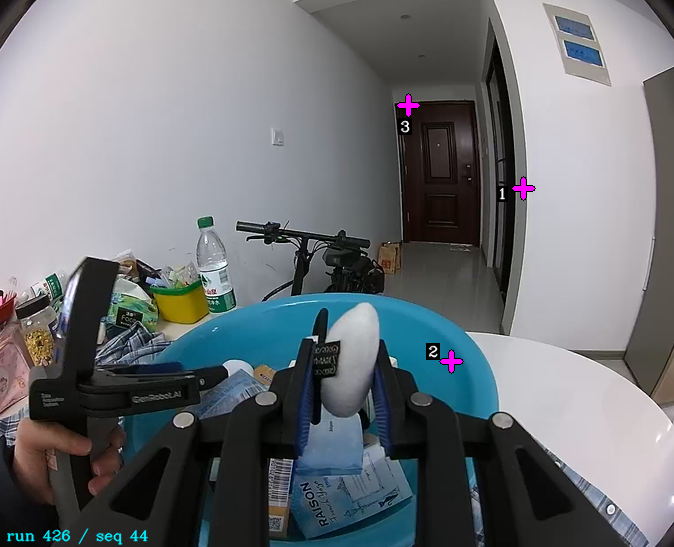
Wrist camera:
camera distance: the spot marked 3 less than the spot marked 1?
No.
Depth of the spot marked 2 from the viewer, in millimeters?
Approximately 228 mm.
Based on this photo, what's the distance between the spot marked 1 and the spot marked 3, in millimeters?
Approximately 3054 mm.
